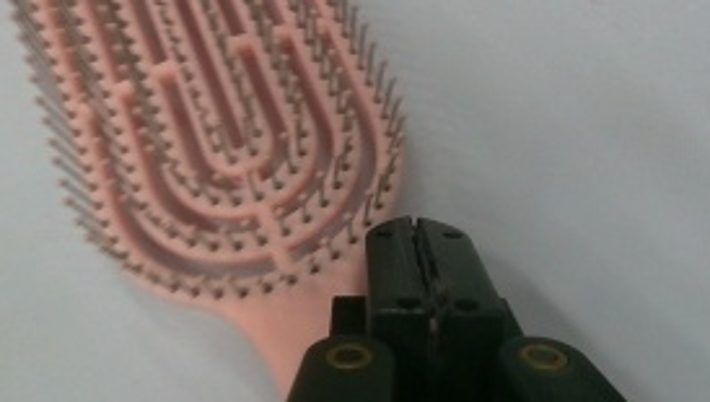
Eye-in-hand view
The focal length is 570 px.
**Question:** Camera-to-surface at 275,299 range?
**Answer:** Approx. 3.8 in.

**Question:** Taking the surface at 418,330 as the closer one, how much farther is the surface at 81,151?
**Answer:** Approx. 1.7 in.

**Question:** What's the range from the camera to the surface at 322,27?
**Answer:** Approx. 4.3 in.

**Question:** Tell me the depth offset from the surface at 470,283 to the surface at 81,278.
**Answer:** Approx. 1.8 in.

